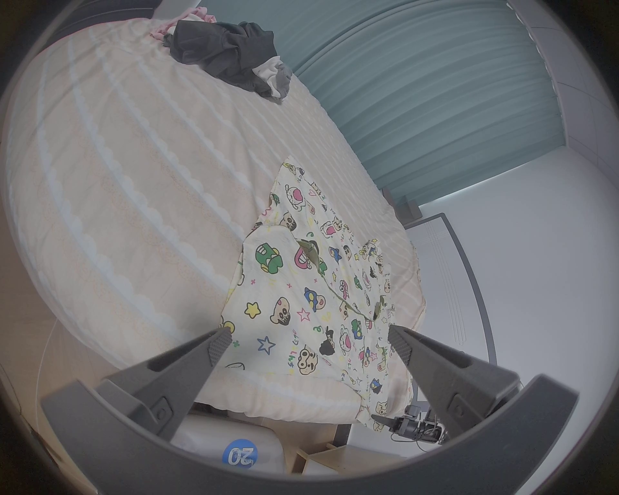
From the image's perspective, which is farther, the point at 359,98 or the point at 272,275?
the point at 359,98

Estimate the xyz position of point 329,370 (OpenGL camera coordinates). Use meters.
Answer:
(0.038, -0.223, -0.260)

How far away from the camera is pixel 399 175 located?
1.47 metres

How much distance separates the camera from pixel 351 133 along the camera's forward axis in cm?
130.7

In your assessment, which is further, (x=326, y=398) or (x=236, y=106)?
(x=236, y=106)

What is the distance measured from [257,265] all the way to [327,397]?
11.00 inches

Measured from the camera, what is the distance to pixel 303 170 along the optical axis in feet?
1.40

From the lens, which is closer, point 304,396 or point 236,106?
point 304,396

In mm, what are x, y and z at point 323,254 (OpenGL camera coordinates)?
(32, -15, -368)

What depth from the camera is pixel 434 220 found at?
129.7 cm

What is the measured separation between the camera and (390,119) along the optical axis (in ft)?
3.66

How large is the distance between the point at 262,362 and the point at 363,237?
0.55m

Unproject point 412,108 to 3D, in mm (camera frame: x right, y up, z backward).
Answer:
(857, 1154, -986)

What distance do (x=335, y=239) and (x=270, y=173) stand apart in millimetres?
220

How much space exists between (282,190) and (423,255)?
4.211 feet

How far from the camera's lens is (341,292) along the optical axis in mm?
374

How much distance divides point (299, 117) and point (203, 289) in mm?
706

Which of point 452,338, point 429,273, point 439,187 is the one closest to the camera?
point 452,338

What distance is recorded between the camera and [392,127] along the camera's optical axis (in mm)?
1157

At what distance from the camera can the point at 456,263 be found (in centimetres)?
91.9

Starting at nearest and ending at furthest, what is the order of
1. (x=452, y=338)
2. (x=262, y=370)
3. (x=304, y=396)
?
(x=262, y=370) < (x=304, y=396) < (x=452, y=338)

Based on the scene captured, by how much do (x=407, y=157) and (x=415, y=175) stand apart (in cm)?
21.5

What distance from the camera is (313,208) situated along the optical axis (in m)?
0.41
